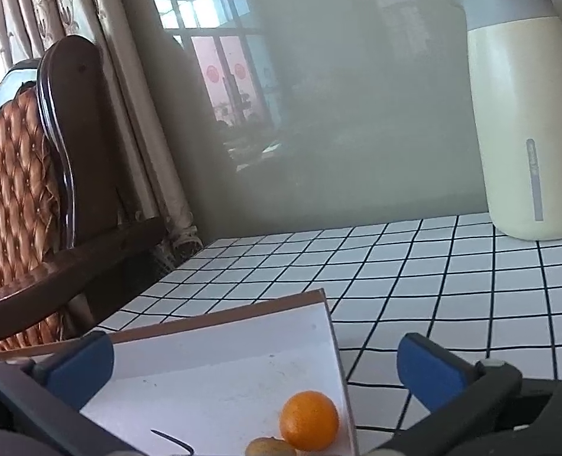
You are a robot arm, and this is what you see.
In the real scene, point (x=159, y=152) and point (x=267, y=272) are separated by 0.317 m, point to point.
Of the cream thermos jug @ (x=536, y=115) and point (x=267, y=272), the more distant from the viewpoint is point (x=267, y=272).
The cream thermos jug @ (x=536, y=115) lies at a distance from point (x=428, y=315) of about 0.211 m.
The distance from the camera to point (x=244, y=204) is 0.705 m.
